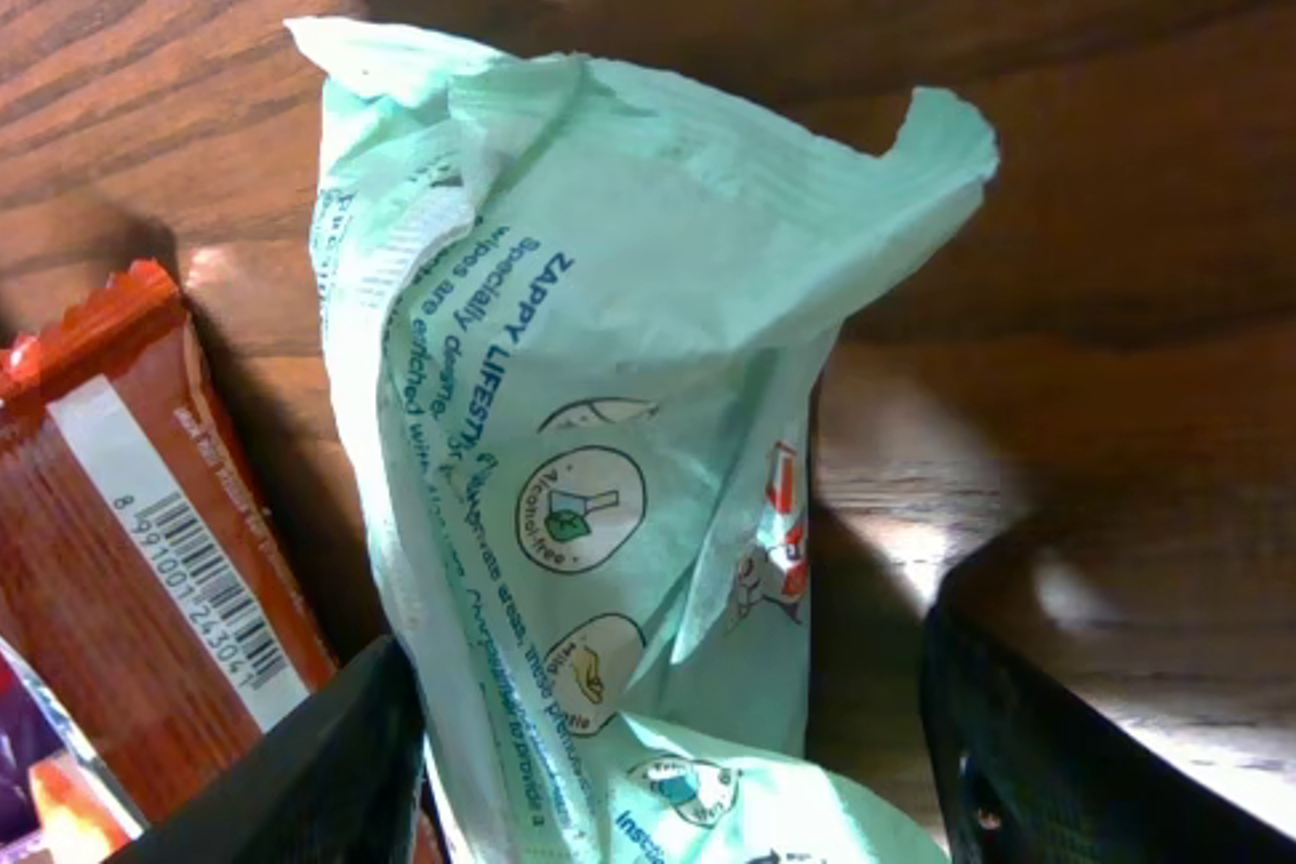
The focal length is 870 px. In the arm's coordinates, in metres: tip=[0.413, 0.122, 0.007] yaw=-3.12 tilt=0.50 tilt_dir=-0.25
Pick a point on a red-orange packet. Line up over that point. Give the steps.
Red-orange packet: at (62, 476)
Where the gripper would land: (649, 698)
Offset right in the picture ≈ -0.093 m
Offset up in the picture ≈ 0.010 m
Picture right, in the arm's axes = (cos(yaw), sin(yaw)) = (cos(-3.12), sin(-3.12)) = (-1.000, -0.022)
Picture up, in the arm's axes = (-sin(yaw), cos(yaw)) = (0.022, -1.000)
Move = offset right * picture right + offset up * picture up = -0.093 * (-1.000, -0.022) + 0.010 * (0.022, -1.000) = (0.093, -0.008) m
Goal = tip + move = (0.413, 0.122) + (0.093, -0.008) = (0.506, 0.114) m
Distance to move = sqrt(0.093^2 + (-0.008)^2) = 0.093 m
Already lined up (within 0.02 m)? 0.093 >= 0.02, so no
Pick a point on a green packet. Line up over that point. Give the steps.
Green packet: at (601, 249)
Where the gripper would land: (649, 698)
Offset right in the picture ≈ -0.003 m
Offset up in the picture ≈ 0.049 m
Picture right, in the arm's axes = (cos(yaw), sin(yaw)) = (cos(-3.12), sin(-3.12)) = (-1.000, -0.022)
Picture up, in the arm's axes = (-sin(yaw), cos(yaw)) = (0.022, -1.000)
Move = offset right * picture right + offset up * picture up = -0.003 * (-1.000, -0.022) + 0.049 * (0.022, -1.000) = (0.004, -0.049) m
Goal = tip + move = (0.413, 0.122) + (0.004, -0.049) = (0.417, 0.073) m
Distance to move = sqrt(0.004^2 + (-0.049)^2) = 0.049 m
Already lined up (within 0.02 m)? 0.049 >= 0.02, so no
